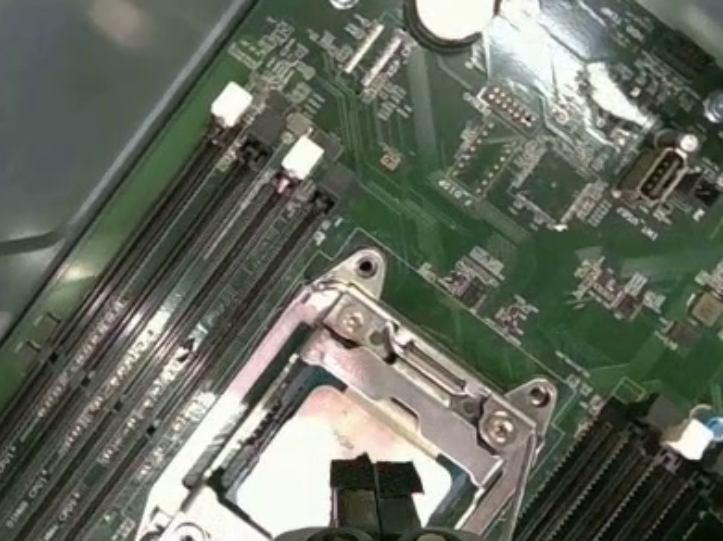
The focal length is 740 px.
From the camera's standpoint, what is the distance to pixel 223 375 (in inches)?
7.52

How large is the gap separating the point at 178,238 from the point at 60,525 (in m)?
0.082

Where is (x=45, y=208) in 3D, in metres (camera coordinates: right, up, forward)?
(-0.068, 0.013, 0.155)

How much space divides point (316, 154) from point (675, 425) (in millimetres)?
110

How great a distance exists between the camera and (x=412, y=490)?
143 mm

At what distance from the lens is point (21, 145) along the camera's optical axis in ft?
0.397

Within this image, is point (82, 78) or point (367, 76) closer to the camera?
point (82, 78)

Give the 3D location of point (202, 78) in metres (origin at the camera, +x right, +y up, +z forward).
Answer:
(-0.041, 0.049, 0.184)

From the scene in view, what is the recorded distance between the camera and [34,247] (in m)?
0.165

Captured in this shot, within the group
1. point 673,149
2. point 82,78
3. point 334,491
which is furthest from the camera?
point 673,149

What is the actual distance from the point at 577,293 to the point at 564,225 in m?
0.018

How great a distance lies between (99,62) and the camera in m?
0.127

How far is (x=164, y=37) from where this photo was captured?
14.9cm

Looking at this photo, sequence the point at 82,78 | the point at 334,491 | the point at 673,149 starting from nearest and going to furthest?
1. the point at 82,78
2. the point at 334,491
3. the point at 673,149

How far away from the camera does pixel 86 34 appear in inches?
4.49

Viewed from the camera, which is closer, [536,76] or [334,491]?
[334,491]

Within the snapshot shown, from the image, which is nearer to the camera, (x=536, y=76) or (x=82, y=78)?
(x=82, y=78)

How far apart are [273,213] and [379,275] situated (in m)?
0.031

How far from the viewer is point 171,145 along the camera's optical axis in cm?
18.4

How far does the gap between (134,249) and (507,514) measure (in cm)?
11.8

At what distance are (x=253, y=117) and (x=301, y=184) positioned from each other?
21 mm

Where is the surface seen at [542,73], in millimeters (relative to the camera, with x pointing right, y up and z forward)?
(47, 51, 188)

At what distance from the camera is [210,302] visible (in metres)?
0.189
